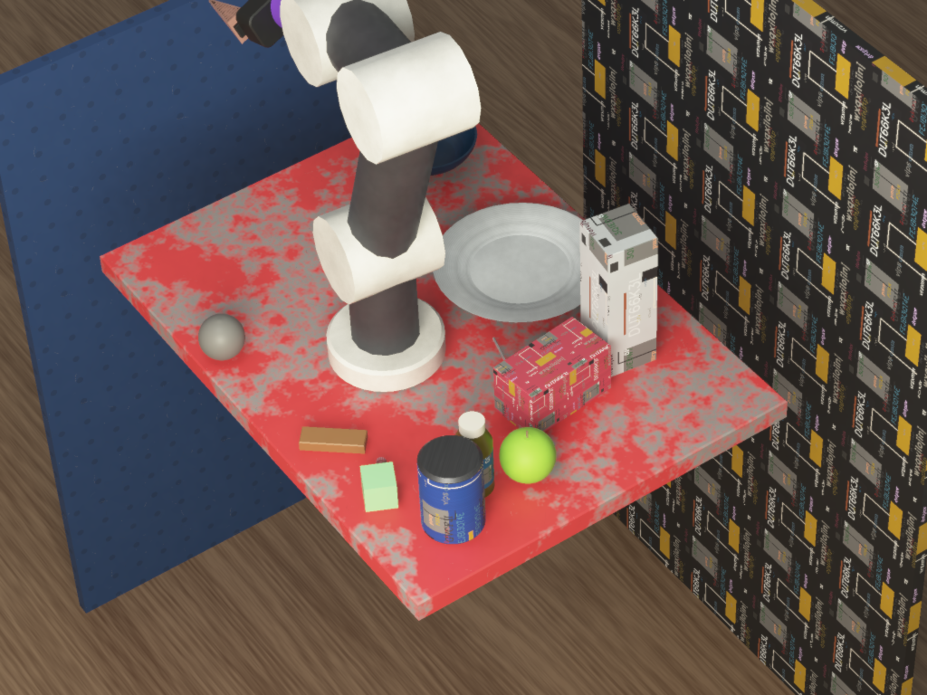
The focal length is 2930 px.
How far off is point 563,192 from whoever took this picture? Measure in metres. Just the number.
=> 5.14
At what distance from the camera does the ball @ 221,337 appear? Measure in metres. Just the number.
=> 3.51
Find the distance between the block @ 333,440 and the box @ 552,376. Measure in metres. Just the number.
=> 0.27
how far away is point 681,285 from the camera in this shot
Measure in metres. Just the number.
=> 4.07
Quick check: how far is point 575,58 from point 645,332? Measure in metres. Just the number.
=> 1.99
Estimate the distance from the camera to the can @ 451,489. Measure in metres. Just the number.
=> 3.25
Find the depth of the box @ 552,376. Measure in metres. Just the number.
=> 3.40
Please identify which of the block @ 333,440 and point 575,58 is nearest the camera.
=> block @ 333,440
